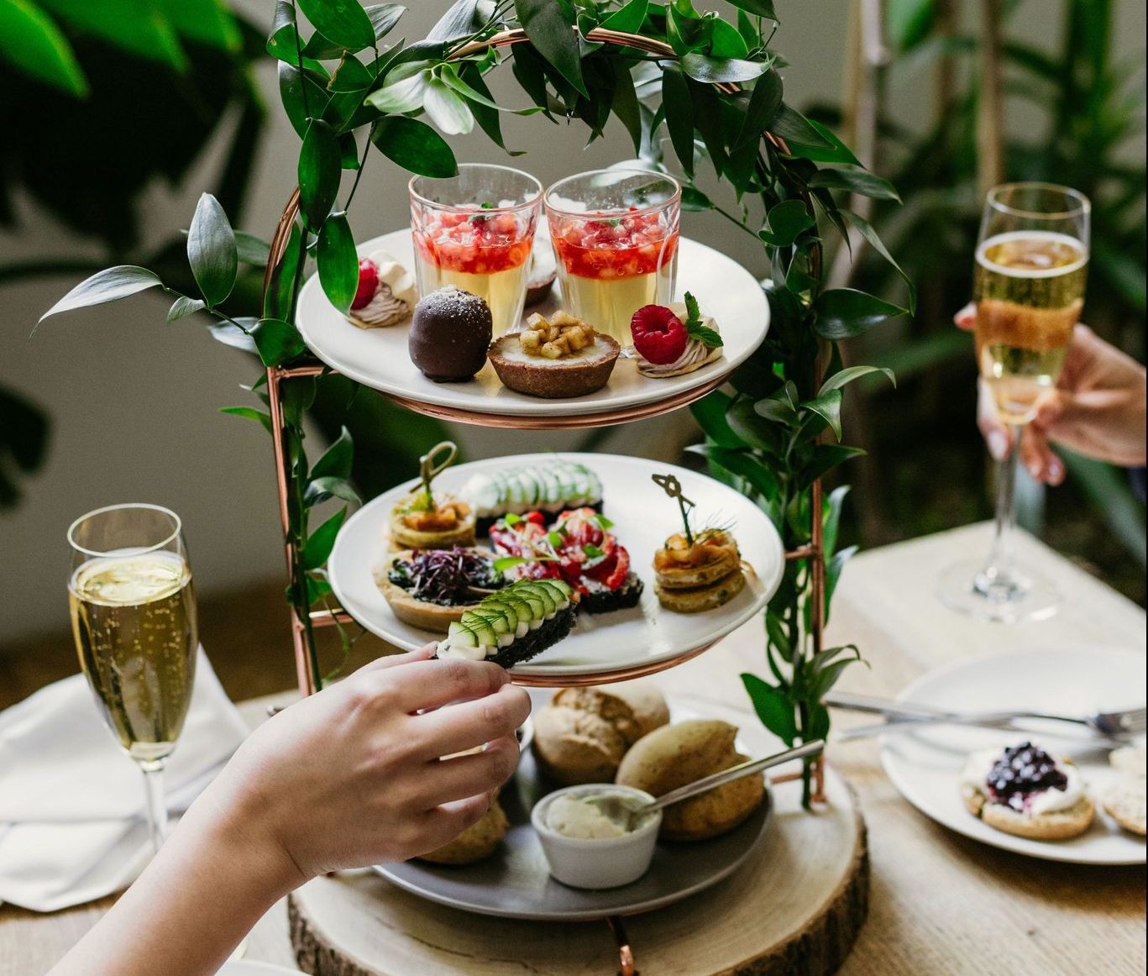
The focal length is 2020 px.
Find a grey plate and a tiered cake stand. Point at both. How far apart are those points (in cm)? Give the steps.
Grey plate: pixel (562, 903), depth ≈ 104.1 cm
Tiered cake stand: pixel (692, 931), depth ≈ 105.2 cm
Gap in the image plane ≈ 7.0 cm
Depth gap = 105.2 - 104.1 = 1.1 cm
Straight-line distance = √(gap in the image plane² + depth gap²) = √(7.0² + 1.1²) = 7.1 cm
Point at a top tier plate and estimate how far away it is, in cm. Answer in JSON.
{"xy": [520, 409], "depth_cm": 92.4}
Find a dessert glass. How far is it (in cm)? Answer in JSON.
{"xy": [615, 244], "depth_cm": 97.5}
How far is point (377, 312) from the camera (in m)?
1.02
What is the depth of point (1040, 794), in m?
1.12
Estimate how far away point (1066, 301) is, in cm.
126.8
